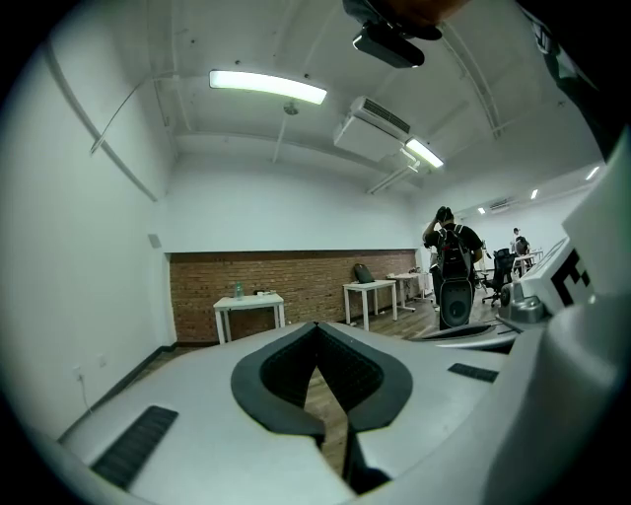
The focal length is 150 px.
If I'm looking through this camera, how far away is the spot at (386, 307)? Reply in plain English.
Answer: 314 cm or so.
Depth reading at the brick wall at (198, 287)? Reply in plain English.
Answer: Estimated at 183 cm.
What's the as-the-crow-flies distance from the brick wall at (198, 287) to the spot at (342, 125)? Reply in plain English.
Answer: Estimated: 301 cm.
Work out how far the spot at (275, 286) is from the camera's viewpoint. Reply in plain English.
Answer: Approximately 229 cm.
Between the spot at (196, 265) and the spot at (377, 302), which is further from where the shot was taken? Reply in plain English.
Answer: I think the spot at (377, 302).
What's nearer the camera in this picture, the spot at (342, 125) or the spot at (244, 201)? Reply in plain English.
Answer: Closer: the spot at (342, 125)
